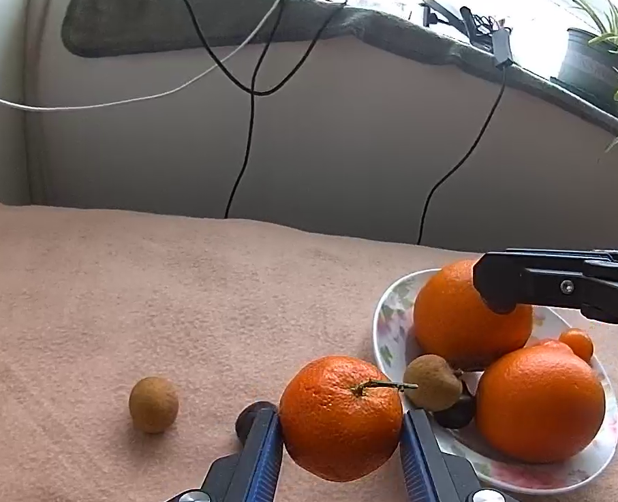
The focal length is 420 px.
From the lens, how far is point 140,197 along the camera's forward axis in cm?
46.4

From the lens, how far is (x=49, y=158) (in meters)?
0.426

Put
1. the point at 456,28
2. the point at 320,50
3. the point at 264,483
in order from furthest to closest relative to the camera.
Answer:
the point at 456,28 > the point at 320,50 > the point at 264,483

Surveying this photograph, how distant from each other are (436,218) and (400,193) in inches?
2.59

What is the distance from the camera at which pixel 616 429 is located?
7.49 inches

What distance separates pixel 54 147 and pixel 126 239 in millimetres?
236

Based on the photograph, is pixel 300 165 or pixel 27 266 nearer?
pixel 27 266

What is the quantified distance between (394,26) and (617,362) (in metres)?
0.408

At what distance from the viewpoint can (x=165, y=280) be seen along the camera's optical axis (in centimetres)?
27.0

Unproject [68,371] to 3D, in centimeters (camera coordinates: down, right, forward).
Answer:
(6.0, -13.2, 19.3)

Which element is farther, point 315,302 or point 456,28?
point 456,28

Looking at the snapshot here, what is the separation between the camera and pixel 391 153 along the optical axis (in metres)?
0.472

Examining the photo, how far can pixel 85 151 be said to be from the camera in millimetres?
429

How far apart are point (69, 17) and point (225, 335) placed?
1.239 ft

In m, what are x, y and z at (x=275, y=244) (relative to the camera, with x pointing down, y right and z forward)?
(-0.005, -0.026, 0.326)

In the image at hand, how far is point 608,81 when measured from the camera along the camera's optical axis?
47.7 cm

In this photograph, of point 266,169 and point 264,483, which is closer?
point 264,483

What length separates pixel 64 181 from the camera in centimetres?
44.5

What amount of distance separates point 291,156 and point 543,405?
366mm

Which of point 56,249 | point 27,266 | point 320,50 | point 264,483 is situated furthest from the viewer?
point 320,50

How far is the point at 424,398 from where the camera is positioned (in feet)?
0.612

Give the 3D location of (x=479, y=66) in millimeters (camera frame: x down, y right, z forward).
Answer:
(-223, 191, 426)

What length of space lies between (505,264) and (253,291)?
174mm
